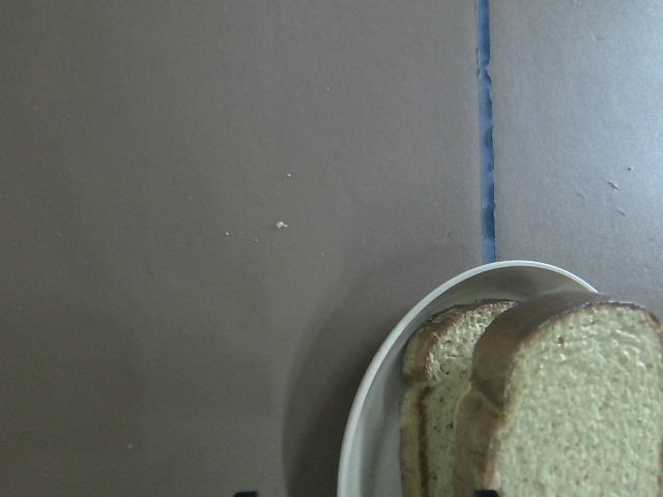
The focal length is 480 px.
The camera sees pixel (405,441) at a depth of 8.7 in.
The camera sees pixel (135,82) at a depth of 8.1 in.
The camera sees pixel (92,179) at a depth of 7.7 in.
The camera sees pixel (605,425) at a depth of 7.8 in.
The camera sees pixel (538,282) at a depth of 10.0 in.
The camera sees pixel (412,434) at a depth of 8.6 in.
